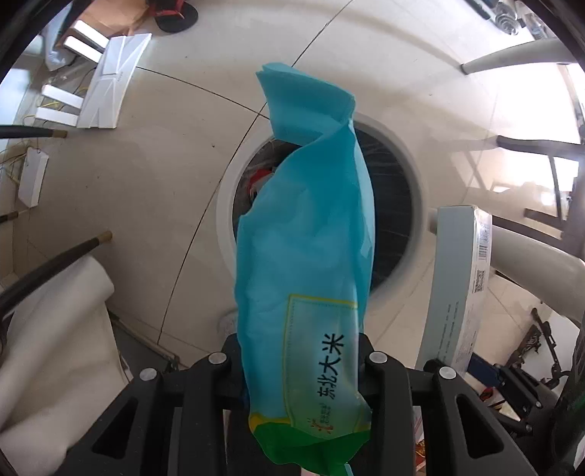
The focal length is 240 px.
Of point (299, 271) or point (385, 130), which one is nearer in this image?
point (299, 271)

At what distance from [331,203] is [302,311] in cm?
3.6

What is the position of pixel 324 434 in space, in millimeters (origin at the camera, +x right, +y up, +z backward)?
(11, -69, -61)

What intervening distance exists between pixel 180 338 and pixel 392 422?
63.7 cm

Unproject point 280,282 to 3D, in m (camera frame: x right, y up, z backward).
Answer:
(-0.004, -0.014, -0.073)

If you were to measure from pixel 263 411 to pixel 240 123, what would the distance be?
48.6cm

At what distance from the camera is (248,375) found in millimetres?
71

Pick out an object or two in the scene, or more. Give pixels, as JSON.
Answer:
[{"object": "floor", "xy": [427, 49]}]

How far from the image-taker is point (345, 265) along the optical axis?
0.072 metres

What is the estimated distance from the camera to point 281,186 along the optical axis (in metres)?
0.078

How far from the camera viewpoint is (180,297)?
51.3 centimetres

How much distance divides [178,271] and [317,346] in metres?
0.509

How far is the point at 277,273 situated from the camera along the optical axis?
74 millimetres

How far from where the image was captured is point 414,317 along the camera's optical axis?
633mm

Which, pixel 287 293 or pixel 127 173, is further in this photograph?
pixel 127 173

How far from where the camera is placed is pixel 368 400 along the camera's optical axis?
6.3 cm

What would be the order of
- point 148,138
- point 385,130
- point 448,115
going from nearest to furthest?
1. point 385,130
2. point 148,138
3. point 448,115

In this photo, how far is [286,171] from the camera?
79mm
